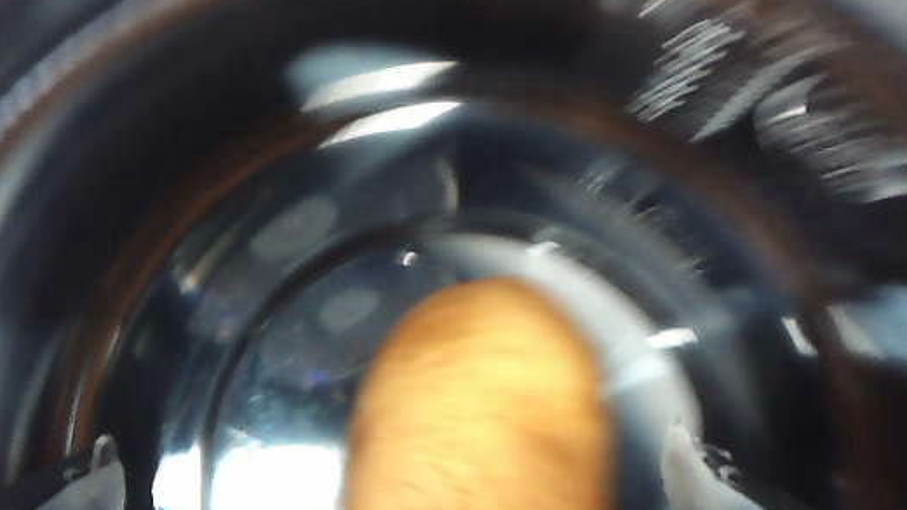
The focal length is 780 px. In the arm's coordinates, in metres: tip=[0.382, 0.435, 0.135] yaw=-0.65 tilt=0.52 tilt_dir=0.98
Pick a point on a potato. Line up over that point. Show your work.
Potato: pixel (474, 488)
Going straight down, the gripper lands at: (401, 457)
Error right in the picture: about 0.014 m
Error up in the picture: about -0.005 m
Picture right, in the arm's axes = (cos(yaw), sin(yaw)) = (cos(-0.65), sin(-0.65)) = (0.796, -0.605)
Picture up, in the arm's axes = (-sin(yaw), cos(yaw)) = (0.605, 0.796)
Move = error right * picture right + error up * picture up = 0.014 * (0.796, -0.605) + (-0.005) * (0.605, 0.796) = (0.008, -0.012) m
Target = tip + move = (0.382, 0.435) + (0.008, -0.012) = (0.390, 0.423) m
Length of the move = sqrt(0.008^2 + (-0.012)^2) = 0.014 m
Lined up to begin with (within 0.02 m)? 0.014 < 0.02, so yes
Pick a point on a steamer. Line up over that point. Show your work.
Steamer: pixel (40, 242)
Going straight down, the gripper lands at: (401, 457)
Error right in the picture: about -0.073 m
Error up in the picture: about 0.042 m
Picture right, in the arm's axes = (cos(yaw), sin(yaw)) = (cos(-0.65), sin(-0.65)) = (0.796, -0.605)
Picture up, in the arm's axes = (-sin(yaw), cos(yaw)) = (0.605, 0.796)
Move = error right * picture right + error up * picture up = -0.073 * (0.796, -0.605) + 0.042 * (0.605, 0.796) = (-0.033, 0.078) m
Target = tip + move = (0.382, 0.435) + (-0.033, 0.078) = (0.349, 0.513) m
Length of the move = sqrt((-0.033)^2 + 0.078^2) = 0.085 m
Lined up to begin with (within 0.02 m)? 0.085 >= 0.02, so no
